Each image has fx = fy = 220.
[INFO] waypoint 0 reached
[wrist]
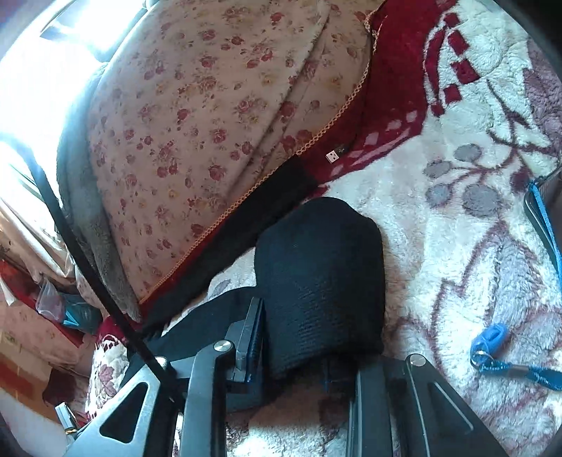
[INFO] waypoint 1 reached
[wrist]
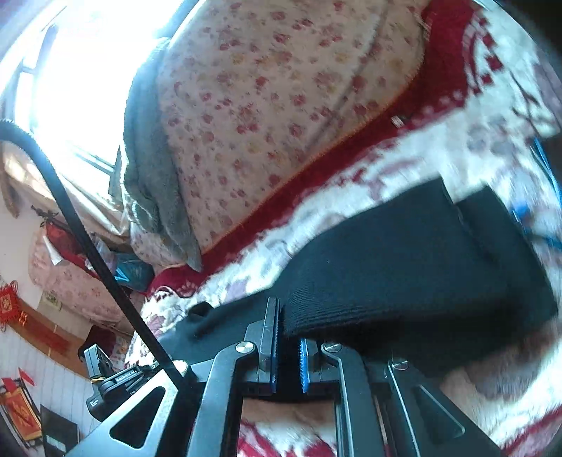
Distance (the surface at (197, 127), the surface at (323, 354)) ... 55.9 cm
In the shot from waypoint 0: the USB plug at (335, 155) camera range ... 23.9 cm
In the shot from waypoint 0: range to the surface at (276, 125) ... 28.0 cm
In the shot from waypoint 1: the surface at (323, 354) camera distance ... 7.4 cm
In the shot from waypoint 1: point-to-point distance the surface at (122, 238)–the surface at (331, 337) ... 128.7 cm
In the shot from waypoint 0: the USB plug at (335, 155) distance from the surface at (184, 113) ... 28.7 cm
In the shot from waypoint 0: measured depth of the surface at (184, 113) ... 30.9 cm
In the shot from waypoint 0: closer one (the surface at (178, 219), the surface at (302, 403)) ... the surface at (302, 403)
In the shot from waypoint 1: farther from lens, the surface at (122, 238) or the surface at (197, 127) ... the surface at (122, 238)
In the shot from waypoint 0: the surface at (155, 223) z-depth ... 40.1 cm
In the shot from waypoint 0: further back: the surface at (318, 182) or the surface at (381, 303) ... the surface at (318, 182)
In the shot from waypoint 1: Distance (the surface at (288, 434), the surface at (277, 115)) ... 47.9 cm
